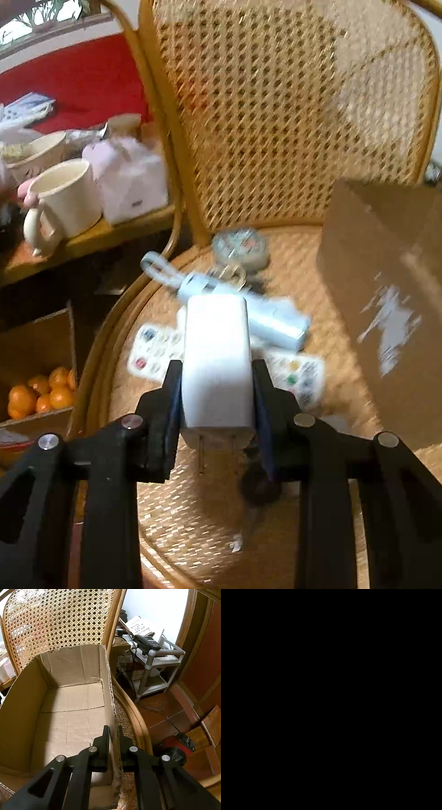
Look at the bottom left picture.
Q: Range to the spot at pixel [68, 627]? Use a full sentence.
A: Looking through the camera, the spot at pixel [68, 627] is about 20.8 cm away.
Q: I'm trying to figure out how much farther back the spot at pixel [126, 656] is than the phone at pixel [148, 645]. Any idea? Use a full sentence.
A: Measured from the camera, the spot at pixel [126, 656] sits behind the phone at pixel [148, 645] by 25.6 cm.
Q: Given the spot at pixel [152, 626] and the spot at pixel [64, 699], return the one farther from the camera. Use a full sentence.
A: Given the spot at pixel [152, 626] and the spot at pixel [64, 699], the farther one from the lens is the spot at pixel [152, 626].
